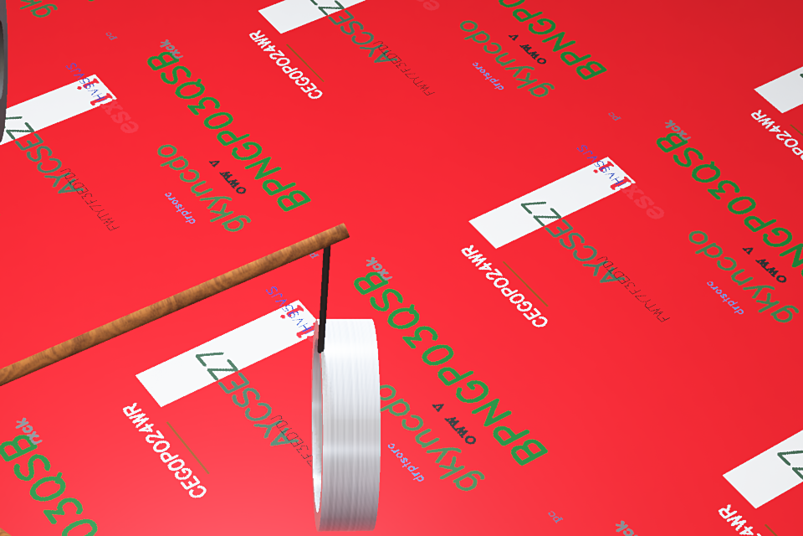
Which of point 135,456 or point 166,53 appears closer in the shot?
point 135,456

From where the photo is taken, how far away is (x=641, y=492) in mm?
1253

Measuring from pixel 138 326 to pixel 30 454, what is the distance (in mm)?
380

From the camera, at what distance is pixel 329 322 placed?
963 millimetres

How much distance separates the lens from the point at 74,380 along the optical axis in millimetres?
1283

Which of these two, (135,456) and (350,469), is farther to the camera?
(135,456)

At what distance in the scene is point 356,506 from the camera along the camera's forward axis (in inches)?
37.08

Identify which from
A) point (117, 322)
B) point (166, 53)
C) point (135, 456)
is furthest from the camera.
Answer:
point (166, 53)

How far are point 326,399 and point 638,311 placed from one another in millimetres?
457

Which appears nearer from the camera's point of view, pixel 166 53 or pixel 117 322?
pixel 117 322

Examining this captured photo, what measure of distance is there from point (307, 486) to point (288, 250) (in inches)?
14.65

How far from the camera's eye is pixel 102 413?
126.7 centimetres

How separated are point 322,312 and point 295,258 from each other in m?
0.041

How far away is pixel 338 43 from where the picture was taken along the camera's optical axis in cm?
150.8

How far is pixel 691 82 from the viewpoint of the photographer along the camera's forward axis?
1504 millimetres

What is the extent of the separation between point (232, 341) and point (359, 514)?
1.246 feet

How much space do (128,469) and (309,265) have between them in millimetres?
191

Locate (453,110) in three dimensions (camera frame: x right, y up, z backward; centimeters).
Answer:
(3.4, 10.3, -146.8)

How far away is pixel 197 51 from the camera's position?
1493mm

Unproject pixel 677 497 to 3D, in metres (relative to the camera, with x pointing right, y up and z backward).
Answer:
(0.155, -0.129, -1.252)

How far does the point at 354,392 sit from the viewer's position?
0.932 meters

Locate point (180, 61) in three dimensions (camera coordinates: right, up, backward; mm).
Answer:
(-147, 137, -1484)

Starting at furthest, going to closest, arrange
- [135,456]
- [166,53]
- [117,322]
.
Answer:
[166,53], [135,456], [117,322]
